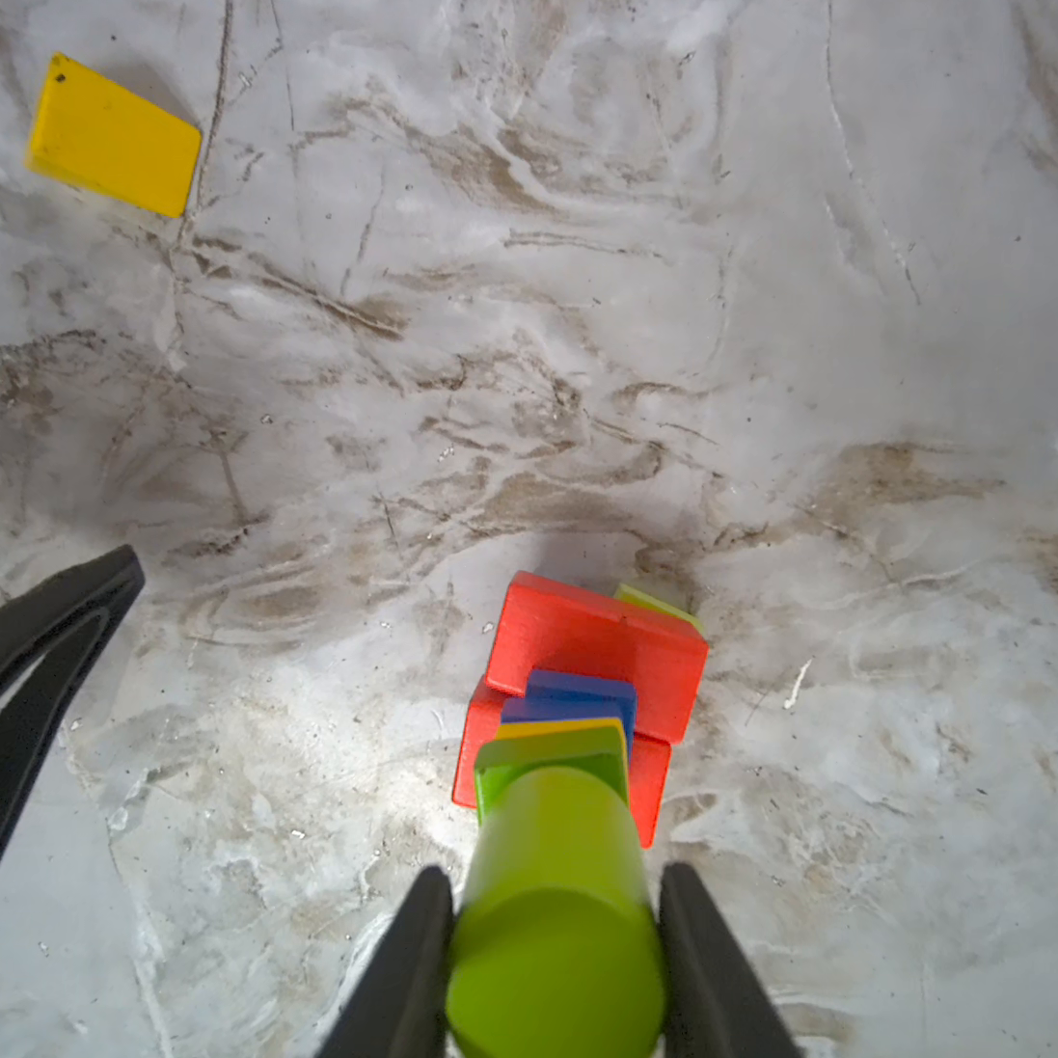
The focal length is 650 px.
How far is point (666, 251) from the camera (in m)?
0.221
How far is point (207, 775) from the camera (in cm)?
23.7
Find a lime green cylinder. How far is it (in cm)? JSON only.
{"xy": [555, 950], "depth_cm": 8.4}
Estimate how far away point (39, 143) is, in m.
0.196
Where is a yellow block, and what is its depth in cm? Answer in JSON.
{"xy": [111, 142], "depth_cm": 20.7}
